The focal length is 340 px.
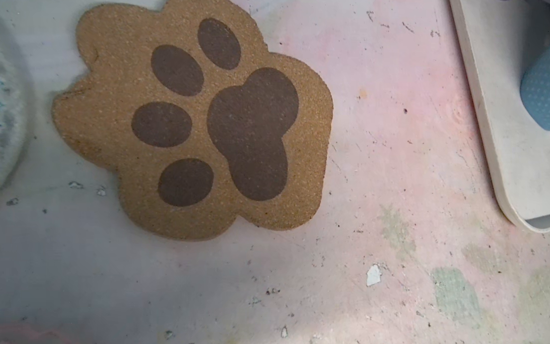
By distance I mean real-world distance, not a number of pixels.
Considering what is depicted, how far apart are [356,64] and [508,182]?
0.143 meters

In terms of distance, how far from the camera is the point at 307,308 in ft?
0.548

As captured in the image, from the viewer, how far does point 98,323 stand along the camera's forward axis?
0.145 meters

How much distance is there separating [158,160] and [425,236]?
0.155 metres

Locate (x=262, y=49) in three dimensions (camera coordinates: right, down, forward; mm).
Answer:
(-4, -59, 198)

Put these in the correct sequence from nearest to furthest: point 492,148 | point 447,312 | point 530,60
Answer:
point 447,312 → point 492,148 → point 530,60

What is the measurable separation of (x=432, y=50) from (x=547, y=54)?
0.092m

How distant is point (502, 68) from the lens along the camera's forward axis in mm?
258

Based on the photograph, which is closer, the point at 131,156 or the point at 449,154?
the point at 131,156

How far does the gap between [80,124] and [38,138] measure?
0.016 meters

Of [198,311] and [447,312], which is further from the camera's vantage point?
[447,312]

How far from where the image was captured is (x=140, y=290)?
0.152m

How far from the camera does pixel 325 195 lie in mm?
188

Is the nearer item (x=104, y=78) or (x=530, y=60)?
(x=104, y=78)

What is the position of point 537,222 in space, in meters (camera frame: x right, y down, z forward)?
(0.201, 0.034, 0.224)

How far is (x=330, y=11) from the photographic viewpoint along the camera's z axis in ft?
0.732

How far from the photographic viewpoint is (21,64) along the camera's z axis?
16.7 cm

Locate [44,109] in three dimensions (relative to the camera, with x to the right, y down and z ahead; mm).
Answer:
(-90, -21, 164)

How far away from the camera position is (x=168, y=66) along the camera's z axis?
0.590ft

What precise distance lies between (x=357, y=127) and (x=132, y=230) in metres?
0.130

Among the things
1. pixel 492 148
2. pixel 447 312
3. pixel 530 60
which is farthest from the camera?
pixel 530 60

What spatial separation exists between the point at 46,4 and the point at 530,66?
311 millimetres

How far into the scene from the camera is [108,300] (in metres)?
0.149
